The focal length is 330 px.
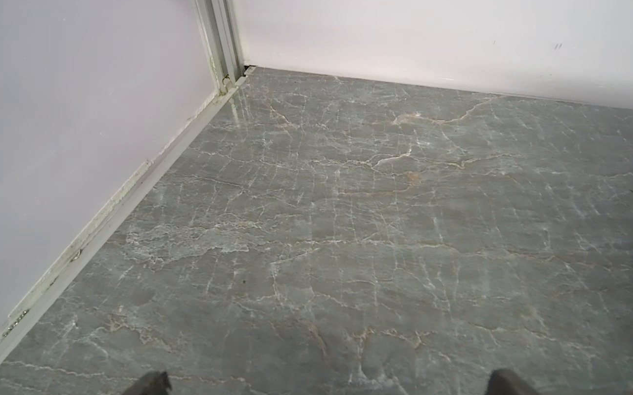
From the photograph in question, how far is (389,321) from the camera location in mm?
201

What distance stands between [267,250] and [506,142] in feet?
0.804

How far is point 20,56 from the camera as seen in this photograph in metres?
0.246

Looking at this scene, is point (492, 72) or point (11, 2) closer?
point (11, 2)

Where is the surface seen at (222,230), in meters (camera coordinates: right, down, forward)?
(-0.073, 0.025, 0.257)

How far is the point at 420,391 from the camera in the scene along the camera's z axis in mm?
175

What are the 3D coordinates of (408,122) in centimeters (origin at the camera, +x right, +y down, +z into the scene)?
(9.6, -7.2, 34.3)

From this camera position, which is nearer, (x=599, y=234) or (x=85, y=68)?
(x=599, y=234)

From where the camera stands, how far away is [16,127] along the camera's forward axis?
247 millimetres

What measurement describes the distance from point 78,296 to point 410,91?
1.184ft

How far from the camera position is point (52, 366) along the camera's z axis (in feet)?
0.632

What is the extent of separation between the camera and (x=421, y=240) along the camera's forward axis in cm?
24.1

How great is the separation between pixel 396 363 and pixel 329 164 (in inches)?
6.73

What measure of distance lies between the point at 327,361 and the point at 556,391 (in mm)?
123

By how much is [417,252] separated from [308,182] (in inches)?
4.26

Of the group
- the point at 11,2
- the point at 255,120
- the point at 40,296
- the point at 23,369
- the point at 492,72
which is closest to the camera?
the point at 23,369

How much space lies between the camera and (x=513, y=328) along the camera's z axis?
0.640ft

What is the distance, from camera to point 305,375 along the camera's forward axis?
0.599 feet

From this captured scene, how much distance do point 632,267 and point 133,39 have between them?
0.454m

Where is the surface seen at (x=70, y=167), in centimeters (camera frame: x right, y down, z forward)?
(-21.3, -2.4, 28.9)

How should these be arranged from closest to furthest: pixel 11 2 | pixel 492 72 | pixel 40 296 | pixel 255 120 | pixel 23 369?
pixel 23 369
pixel 11 2
pixel 40 296
pixel 255 120
pixel 492 72

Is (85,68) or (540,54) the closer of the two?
(85,68)

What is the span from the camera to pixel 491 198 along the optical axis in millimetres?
266
